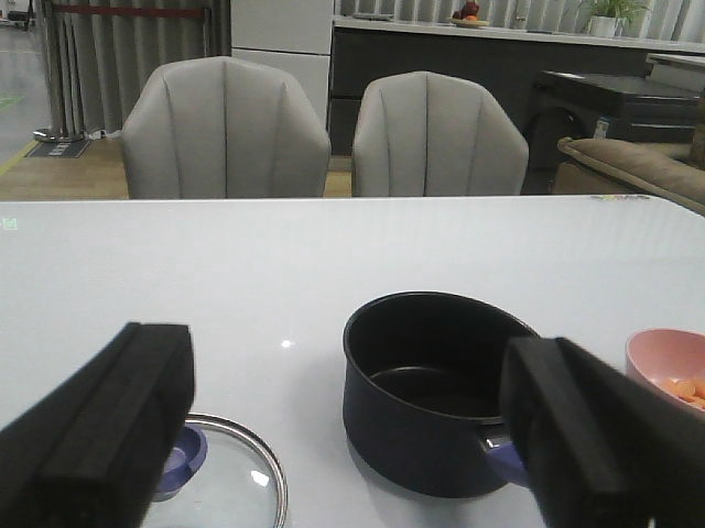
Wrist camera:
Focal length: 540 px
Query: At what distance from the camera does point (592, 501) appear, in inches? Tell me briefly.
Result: The z-distance from the camera to point (592, 501) is 2.8in.
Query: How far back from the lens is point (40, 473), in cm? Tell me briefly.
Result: Looking through the camera, point (40, 473) is about 6.7cm away.
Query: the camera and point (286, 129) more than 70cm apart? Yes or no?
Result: Yes
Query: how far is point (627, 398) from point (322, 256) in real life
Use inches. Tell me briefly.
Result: Taking depth into account, point (322, 256) and point (627, 398) are 27.3in apart.
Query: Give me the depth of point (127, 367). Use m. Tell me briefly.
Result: Looking through the camera, point (127, 367) is about 0.086m away.
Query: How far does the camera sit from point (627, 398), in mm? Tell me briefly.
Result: In camera coordinates, point (627, 398) has a depth of 79mm.
